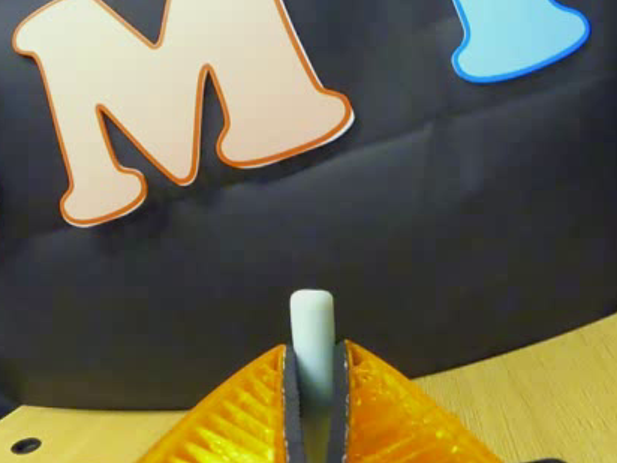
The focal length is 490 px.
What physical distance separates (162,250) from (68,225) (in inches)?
5.26

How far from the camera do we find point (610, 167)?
1.551ft

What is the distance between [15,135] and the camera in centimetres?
52.9

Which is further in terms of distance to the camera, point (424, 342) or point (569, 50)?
point (424, 342)

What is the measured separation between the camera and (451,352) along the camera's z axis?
562 millimetres

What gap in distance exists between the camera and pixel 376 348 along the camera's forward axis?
0.57 metres

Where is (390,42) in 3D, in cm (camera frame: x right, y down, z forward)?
(8.7, -22.3, 46.4)

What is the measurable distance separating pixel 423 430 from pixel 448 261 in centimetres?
44.9

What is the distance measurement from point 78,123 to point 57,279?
24.1cm

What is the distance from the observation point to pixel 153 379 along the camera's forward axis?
628mm

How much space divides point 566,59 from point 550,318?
352mm

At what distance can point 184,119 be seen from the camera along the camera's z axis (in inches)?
19.76

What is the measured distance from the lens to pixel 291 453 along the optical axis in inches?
3.48

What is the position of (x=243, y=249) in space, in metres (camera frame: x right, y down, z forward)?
(-0.074, 0.025, 0.542)

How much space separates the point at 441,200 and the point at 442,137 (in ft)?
0.25

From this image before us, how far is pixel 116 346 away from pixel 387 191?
0.43 metres

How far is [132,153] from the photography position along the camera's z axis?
518 mm

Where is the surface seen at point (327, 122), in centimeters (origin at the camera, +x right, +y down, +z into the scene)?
(2.0, -13.0, 49.1)

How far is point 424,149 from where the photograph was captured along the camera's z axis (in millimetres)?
489
